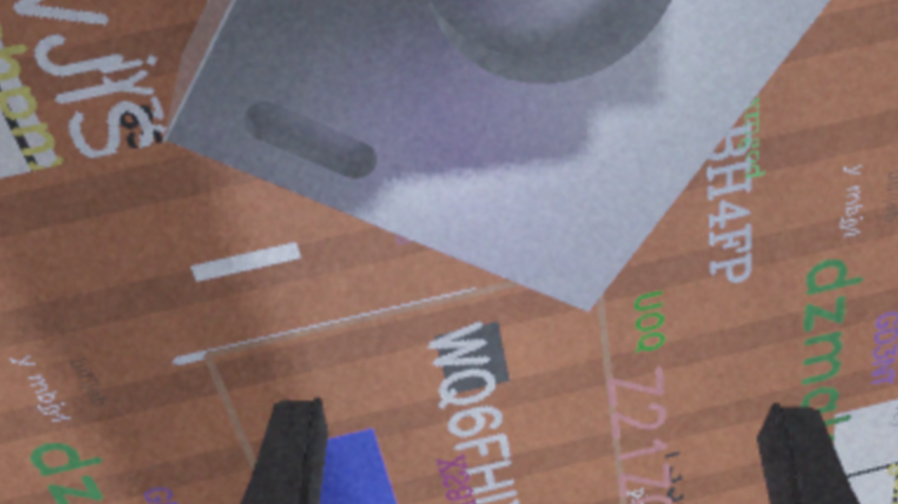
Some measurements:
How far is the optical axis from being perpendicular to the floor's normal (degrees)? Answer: 54 deg
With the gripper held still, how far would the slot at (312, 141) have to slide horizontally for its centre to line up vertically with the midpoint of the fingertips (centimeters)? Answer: 3 centimeters
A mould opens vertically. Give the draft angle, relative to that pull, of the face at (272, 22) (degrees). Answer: 90 deg
